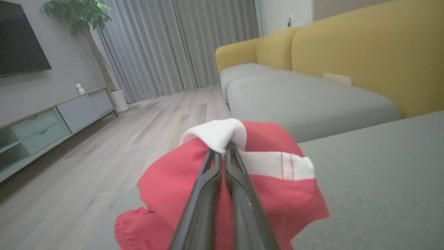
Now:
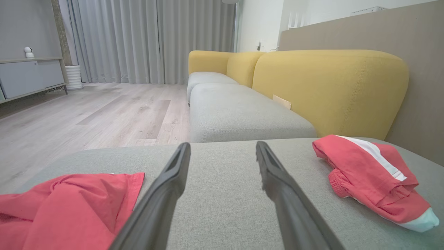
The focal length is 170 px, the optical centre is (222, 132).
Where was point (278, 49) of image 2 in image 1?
[314, 19]
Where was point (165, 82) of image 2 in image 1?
[198, 86]
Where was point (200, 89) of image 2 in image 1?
[237, 85]
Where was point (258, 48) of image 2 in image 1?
[288, 24]
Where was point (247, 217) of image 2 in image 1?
out of view
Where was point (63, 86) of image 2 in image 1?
[113, 111]
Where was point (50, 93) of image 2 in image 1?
[104, 120]
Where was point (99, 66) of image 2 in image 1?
[138, 86]
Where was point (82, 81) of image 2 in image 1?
[127, 102]
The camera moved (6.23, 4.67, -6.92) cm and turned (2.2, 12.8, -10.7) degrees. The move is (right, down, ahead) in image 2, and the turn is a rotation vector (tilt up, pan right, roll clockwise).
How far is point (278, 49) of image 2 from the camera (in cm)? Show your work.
In image 1: (314, 19)
Lens distortion: small
With the camera's turn undone = (314, 19) rotated by (-2.2, -12.8, 10.7) degrees = (284, 52)
Parallax in x = 284 − 278 = 6 px, too small to triangulate
Depth by eye ≈ 182.6 cm
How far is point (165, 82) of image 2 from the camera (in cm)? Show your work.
In image 1: (198, 86)
Lens distortion: small
With the camera's turn undone = (198, 86) rotated by (-2.2, -12.8, 10.7) degrees = (167, 83)
Parallax in x = 167 − 165 = 2 px, too small to triangulate
Depth by eye ≈ 356.9 cm
